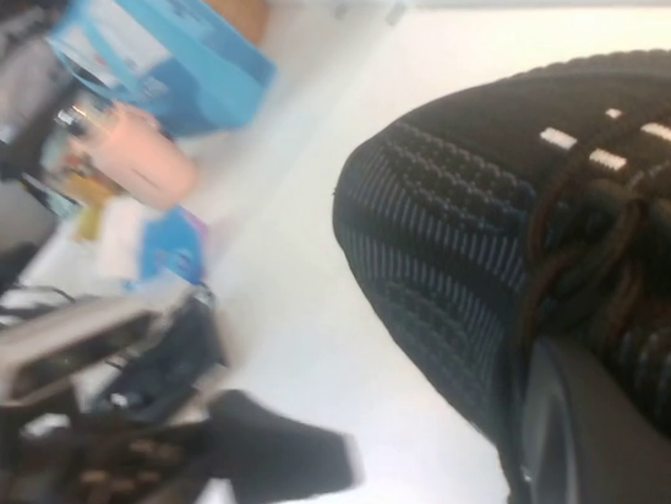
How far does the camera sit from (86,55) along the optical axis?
1139 millimetres

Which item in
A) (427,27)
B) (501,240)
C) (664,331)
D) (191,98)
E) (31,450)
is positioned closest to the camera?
(664,331)

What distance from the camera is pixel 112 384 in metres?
0.895

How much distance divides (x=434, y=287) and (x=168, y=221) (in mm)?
902

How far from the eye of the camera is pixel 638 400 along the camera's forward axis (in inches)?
3.85

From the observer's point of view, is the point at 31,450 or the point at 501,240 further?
the point at 31,450

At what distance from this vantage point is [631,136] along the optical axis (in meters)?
0.133

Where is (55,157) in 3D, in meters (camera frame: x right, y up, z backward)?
(-0.579, 0.195, -1.510)

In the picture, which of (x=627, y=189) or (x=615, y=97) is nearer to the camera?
(x=627, y=189)

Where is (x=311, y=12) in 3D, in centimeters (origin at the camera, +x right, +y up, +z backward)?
(-4.0, 40.1, -123.6)

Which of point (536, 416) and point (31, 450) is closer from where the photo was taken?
point (536, 416)

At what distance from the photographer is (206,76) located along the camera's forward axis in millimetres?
1096

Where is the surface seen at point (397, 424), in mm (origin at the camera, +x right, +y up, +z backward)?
(53, -149, -642)

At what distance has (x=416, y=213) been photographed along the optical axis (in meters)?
0.151

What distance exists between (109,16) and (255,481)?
0.882 meters

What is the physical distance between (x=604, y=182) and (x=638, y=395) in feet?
0.130

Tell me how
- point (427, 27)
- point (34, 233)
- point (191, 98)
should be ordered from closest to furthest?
point (427, 27) < point (191, 98) < point (34, 233)

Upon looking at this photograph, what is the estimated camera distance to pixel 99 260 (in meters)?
0.963

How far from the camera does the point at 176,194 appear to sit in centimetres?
115.2

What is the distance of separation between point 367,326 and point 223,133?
571 millimetres

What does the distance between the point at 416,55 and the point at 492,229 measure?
866 mm

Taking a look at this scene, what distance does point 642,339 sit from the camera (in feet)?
0.348

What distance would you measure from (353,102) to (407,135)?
844mm
